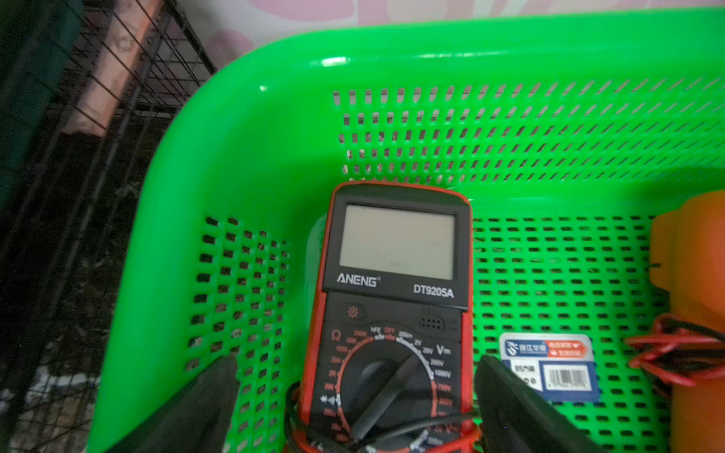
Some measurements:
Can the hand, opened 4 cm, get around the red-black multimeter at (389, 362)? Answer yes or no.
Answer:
No
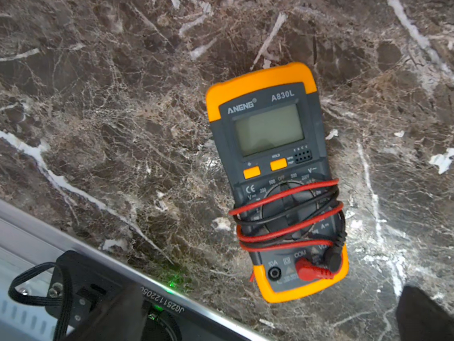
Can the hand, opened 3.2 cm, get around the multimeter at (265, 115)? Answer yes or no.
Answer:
No
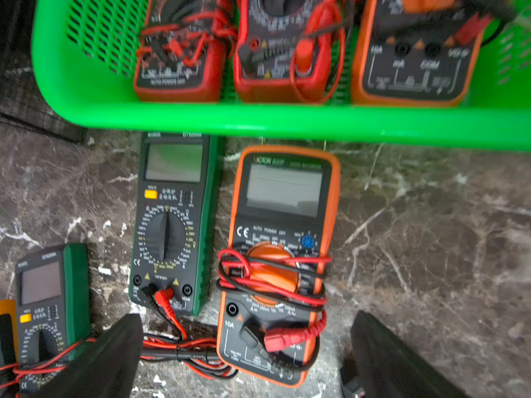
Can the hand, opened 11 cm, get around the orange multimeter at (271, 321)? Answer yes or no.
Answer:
Yes
